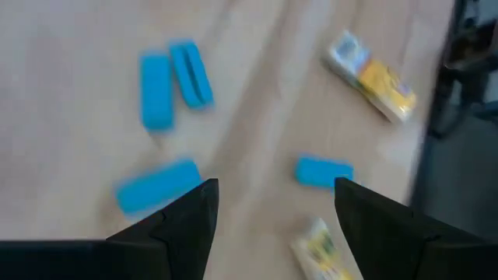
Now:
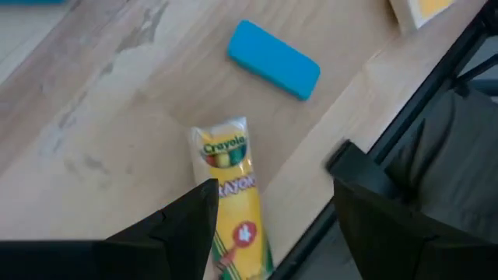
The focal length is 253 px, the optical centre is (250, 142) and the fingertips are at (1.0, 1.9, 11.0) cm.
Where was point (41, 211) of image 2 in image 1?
out of view
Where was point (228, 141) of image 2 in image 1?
[322, 240]
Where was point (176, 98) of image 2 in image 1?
[272, 219]
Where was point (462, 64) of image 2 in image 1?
[437, 123]
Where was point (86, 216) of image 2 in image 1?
out of view
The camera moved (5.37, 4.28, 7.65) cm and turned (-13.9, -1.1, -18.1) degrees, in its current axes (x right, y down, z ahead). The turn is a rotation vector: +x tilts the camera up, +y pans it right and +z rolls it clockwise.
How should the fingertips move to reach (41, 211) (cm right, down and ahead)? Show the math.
Match in image 1: out of view, so can't triangulate
Estimated depth ~ 14.1 cm
Right of the camera ~ -11.8 cm
Down from the camera ~ 3.9 cm
From the fingertips = (right, down, depth) - fingertips = (-11.8, 3.9, 14.1) - (1.0, 1.9, 11.0) = (-12.8, 2.0, 3.1) cm
Between the fingers? no
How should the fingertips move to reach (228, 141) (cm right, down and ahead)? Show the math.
Match in image 1: (322, 240)
Lens distortion: small
With the camera's turn undone = (322, 240) rotated by (13.9, 1.1, 18.1) degrees = (299, 192)
Parallax in x = 299 - 228 = 71 px
Pixels from centre = 299 - 250 = 49 px
Depth = (focal length * move right - pixels from centre * move ahead) / parallax = (253 * 5.37 - 49 * 7.65) / 71 = (1358.61 - 374.85) / 71 = 983.76 / 71 = 13.9 cm
Right of the camera = (x - centre x) * depth / focal length = (228 - 250) * 13.9 / 253 = -1.2 cm
Down from the camera = (y - centre y) * depth / focal length = (141 - 142) * 13.9 / 253 = -0.1 cm
From the fingertips = (right, down, depth) - fingertips = (-1.2, -0.1, 13.9) - (1.0, 1.9, 11.0) = (-2.2, -2.0, 2.9) cm
Between the fingers? no
